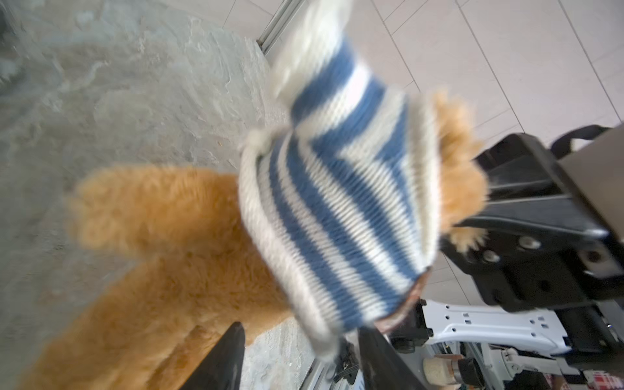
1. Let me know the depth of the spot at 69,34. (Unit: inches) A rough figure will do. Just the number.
12
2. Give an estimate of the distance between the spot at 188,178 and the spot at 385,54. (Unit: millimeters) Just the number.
674
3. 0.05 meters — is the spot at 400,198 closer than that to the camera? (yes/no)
no
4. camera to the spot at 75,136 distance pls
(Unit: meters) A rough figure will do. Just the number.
0.26
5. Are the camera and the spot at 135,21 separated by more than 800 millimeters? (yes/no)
no
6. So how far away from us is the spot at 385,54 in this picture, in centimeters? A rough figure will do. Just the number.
58
